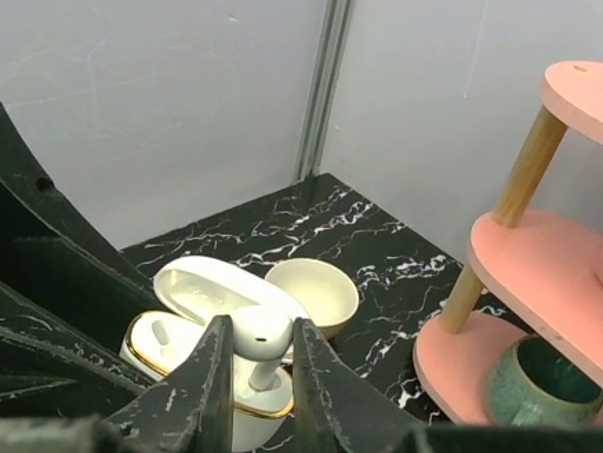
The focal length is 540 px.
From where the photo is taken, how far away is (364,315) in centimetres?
71.5

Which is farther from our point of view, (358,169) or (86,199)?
(358,169)

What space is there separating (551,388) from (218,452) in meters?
0.569

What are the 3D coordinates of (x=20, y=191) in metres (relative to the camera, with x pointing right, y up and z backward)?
(-0.086, 0.011, -0.161)

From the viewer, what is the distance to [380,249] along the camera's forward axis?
837 mm

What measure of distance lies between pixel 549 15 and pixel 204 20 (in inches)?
16.05

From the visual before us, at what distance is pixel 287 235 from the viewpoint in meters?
0.825

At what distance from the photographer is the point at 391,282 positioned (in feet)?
2.560

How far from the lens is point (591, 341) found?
0.461 metres

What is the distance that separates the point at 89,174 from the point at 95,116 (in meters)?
0.079

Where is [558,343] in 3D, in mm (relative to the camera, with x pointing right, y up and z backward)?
(218, -99, -465)

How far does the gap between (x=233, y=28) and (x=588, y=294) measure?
52.9 centimetres

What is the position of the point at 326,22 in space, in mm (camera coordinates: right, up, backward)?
(36, 306, -835)

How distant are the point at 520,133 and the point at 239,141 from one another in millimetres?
400

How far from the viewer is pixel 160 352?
0.150m

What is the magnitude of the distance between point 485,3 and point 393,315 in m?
0.407

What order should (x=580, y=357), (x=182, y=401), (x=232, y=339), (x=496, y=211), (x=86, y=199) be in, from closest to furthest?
(x=182, y=401), (x=232, y=339), (x=580, y=357), (x=496, y=211), (x=86, y=199)

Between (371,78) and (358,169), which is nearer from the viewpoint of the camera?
(371,78)

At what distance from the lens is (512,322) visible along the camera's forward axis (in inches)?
29.52

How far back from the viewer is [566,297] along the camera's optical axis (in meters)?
0.502

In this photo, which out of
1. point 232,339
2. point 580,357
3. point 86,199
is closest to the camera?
point 232,339

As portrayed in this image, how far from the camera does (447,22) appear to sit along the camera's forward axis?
2.410 ft

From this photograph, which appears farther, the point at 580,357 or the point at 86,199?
the point at 86,199
